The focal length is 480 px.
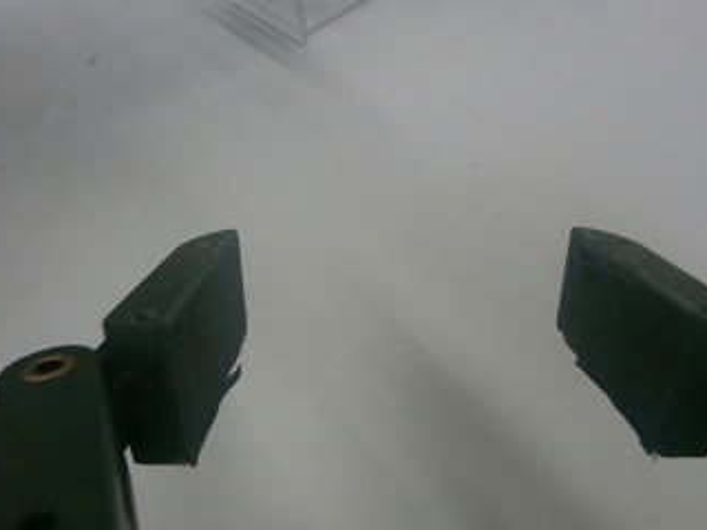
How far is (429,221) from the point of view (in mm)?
186

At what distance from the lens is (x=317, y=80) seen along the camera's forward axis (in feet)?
0.809

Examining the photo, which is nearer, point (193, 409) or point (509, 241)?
point (193, 409)

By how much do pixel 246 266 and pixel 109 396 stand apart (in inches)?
4.76

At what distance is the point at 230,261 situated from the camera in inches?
3.71

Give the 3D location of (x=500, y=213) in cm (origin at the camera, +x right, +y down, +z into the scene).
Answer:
(5.7, -2.0, 18.4)

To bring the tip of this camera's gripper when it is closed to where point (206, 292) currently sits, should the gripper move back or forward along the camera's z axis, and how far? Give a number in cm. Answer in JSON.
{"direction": "back", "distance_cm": 3.0}

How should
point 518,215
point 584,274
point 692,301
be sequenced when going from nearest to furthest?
point 692,301
point 584,274
point 518,215

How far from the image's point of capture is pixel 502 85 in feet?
0.747

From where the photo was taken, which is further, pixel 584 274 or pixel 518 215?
pixel 518 215

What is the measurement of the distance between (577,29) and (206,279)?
24.9 centimetres

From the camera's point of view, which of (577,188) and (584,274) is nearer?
(584,274)

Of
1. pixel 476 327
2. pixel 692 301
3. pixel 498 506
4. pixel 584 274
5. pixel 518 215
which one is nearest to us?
pixel 692 301

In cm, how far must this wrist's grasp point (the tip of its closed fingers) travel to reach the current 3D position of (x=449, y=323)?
5.4

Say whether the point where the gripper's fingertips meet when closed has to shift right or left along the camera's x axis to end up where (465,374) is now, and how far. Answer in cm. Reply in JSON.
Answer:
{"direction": "right", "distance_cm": 2.3}

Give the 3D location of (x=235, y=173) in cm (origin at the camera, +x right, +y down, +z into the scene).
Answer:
(-5.2, -4.1, 21.5)

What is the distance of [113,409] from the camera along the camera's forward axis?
0.065m

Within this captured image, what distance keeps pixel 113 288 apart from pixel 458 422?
5.38 inches

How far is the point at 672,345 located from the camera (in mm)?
72

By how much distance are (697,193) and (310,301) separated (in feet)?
0.498

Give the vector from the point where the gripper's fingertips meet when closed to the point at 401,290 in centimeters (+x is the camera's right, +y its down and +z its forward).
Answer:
(0.5, 0.3, 5.8)

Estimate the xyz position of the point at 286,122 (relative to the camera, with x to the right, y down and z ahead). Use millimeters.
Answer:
(-32, -68, 231)

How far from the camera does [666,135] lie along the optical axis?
196 millimetres

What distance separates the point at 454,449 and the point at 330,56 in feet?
0.685

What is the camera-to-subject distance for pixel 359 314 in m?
0.167

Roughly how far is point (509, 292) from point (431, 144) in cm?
8.0

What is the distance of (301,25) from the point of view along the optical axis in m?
0.261
